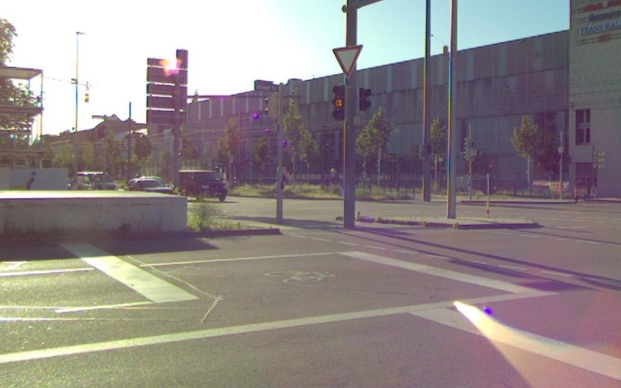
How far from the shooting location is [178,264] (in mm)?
9523

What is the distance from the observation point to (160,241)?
1194 cm

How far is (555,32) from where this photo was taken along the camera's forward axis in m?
74.9

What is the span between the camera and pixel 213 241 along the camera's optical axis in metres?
11.9

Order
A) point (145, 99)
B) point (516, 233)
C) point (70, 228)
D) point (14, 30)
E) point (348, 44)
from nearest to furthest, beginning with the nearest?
1. point (70, 228)
2. point (516, 233)
3. point (348, 44)
4. point (145, 99)
5. point (14, 30)

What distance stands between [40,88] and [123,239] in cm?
3926

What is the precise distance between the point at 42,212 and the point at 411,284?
725 centimetres

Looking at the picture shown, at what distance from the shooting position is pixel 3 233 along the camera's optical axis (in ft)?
38.5

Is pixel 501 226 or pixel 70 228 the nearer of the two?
pixel 70 228

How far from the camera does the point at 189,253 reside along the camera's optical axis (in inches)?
418

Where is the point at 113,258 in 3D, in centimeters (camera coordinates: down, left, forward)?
(89, 283, 991)

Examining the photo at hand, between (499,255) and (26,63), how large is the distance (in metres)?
43.5

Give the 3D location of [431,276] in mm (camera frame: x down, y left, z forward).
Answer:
(1014, -1556, 8872)

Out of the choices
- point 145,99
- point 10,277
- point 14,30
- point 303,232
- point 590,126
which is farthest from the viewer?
point 590,126

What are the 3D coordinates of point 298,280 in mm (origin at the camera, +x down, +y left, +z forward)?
(1004, 151, 8400)

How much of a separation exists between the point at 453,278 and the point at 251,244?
413cm

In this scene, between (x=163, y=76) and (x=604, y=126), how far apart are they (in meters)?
52.5

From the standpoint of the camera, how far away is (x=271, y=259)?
9.99 m

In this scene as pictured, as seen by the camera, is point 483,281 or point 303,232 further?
point 303,232

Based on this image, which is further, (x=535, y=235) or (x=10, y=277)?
(x=535, y=235)

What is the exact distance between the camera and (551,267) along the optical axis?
32.8ft

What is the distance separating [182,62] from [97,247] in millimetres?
23458

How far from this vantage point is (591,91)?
233ft
